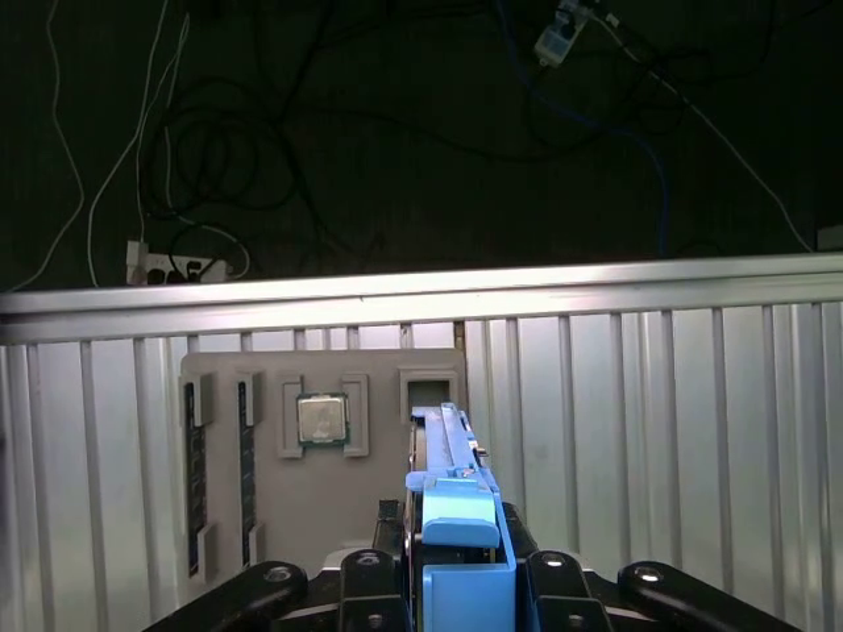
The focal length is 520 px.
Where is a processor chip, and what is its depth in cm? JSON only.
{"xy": [323, 414], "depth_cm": 37.0}
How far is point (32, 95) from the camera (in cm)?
121.2
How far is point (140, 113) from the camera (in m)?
1.215
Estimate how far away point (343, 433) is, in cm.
37.0
